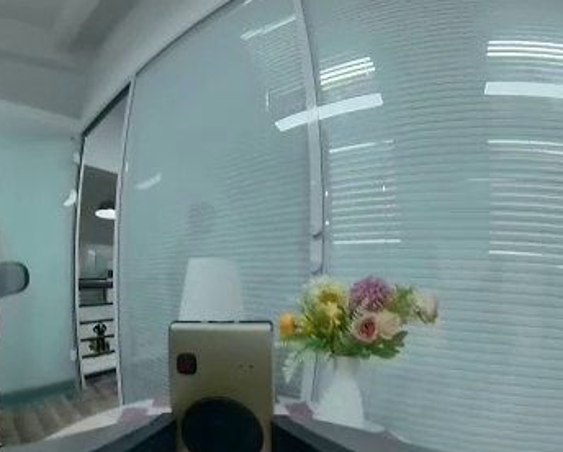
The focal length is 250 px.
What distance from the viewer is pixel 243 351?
89mm

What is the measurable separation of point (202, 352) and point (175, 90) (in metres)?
1.365

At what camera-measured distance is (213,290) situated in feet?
1.520

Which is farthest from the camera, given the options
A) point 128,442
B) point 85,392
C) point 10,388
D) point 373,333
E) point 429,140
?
point 85,392

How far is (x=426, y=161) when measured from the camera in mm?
596

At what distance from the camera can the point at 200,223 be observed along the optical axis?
90.2 centimetres

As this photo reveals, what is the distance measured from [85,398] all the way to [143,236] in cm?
170.1

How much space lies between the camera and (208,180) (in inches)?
36.10

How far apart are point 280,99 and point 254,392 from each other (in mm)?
895

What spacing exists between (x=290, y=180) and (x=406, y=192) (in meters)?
0.318

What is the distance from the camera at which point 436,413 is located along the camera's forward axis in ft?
1.478

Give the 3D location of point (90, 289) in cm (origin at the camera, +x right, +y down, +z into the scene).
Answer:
(-187.0, 54.3, 192.5)

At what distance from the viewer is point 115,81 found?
5.138 feet

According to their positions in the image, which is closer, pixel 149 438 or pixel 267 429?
pixel 149 438

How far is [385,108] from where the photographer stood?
668 millimetres

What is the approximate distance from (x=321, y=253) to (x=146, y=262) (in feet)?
2.720

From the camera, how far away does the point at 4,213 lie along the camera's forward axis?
46.46 inches

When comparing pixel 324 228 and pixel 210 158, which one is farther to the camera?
pixel 210 158

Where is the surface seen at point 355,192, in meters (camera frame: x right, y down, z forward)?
(0.191, -0.089, 0.660)

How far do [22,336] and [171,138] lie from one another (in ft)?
6.118

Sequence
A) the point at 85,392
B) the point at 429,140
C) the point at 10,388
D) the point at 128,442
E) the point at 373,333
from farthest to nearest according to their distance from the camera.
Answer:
1. the point at 85,392
2. the point at 10,388
3. the point at 429,140
4. the point at 373,333
5. the point at 128,442

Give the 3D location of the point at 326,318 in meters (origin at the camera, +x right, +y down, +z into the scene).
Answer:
(0.083, 0.157, 0.413)
